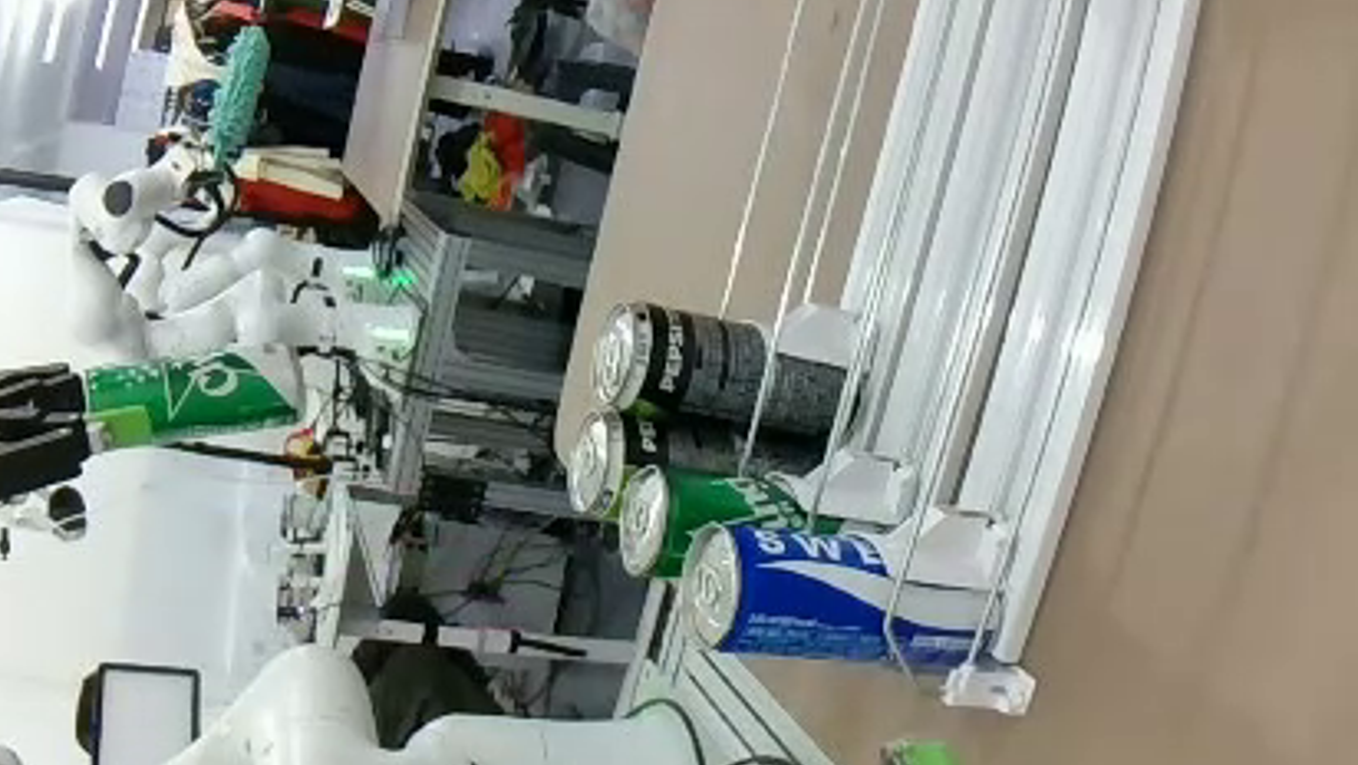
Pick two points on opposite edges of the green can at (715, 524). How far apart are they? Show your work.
Physical size ≈ 10.3 cm
Endpoints: (621, 524), (835, 524)
Size in the image = 835 - 621 = 214 px
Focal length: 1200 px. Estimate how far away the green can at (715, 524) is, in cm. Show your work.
Depth = focal length · physical size / size in the image = 1200 · 10.3 / 214 = 57.8 cm
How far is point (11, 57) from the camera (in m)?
4.56
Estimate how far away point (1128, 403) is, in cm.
46.4
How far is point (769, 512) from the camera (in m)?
0.55
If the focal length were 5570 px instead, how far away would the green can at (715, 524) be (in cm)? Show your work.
Depth = focal length · physical size / size in the image = 5570 · 10.3 / 214 = 268.1 cm
